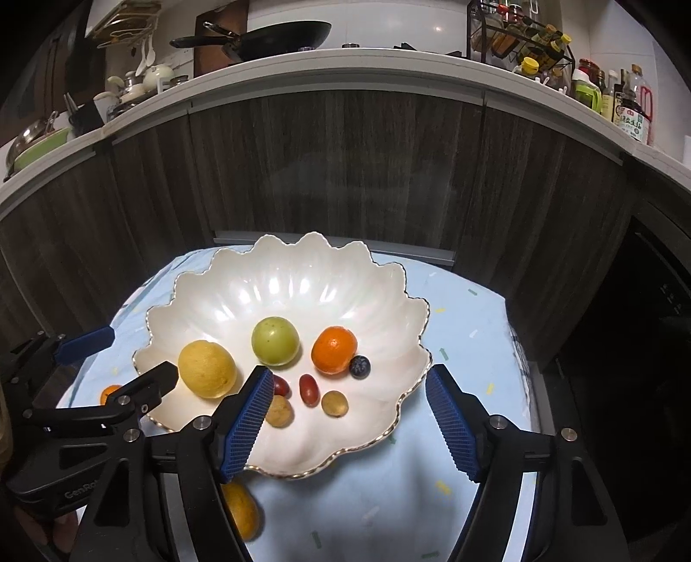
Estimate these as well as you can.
### I want the one farther from the camera, the surface at (558, 387) or the surface at (156, 381).
The farther one is the surface at (558, 387).

### I want the one farther from the camera, the surface at (397, 175) or the surface at (347, 250).
The farther one is the surface at (397, 175).

### I want the one farther from the camera, the surface at (338, 512) or the surface at (319, 414).
The farther one is the surface at (319, 414).

### Tell me if the surface at (503, 228) is beyond 300 mm from the camera. (Y/N)
Y.

### Say how far the surface at (319, 414) is from the surface at (347, 250). (in mm)
It's about 189 mm.

